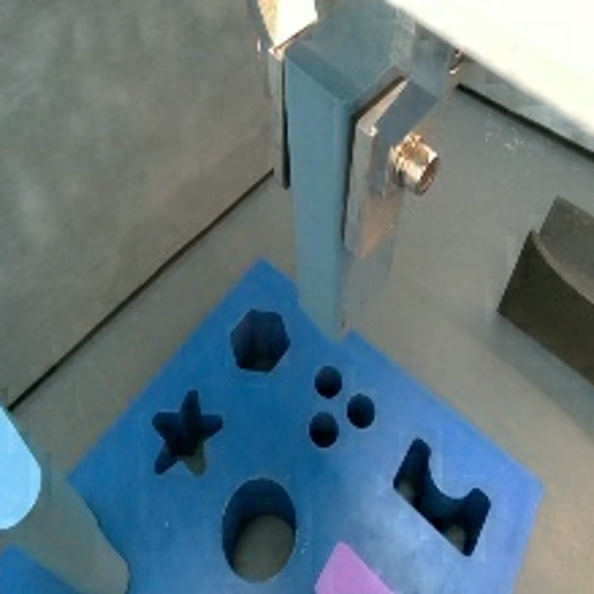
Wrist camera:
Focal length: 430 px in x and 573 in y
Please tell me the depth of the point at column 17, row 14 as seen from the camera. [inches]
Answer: Somewhere near 13 in.
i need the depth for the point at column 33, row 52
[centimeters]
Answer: Estimated at 34 cm.
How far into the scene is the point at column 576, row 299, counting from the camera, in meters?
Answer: It's 0.32 m away.
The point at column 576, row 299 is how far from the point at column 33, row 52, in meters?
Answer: 0.45 m or so.
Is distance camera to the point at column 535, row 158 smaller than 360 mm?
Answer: no
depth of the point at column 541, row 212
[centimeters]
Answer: It's about 44 cm away.
